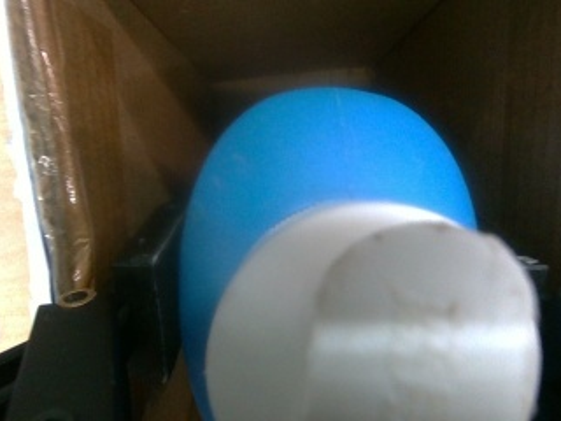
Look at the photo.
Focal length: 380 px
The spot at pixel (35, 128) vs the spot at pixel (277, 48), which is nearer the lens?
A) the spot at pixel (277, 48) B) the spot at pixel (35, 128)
B
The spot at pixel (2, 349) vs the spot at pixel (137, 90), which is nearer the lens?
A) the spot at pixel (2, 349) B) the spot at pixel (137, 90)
B
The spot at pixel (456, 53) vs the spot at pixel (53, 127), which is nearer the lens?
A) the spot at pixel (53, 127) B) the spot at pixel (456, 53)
A
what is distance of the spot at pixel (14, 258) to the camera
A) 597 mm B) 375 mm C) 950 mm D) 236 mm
D
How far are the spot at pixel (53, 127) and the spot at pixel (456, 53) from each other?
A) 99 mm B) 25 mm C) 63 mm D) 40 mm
A
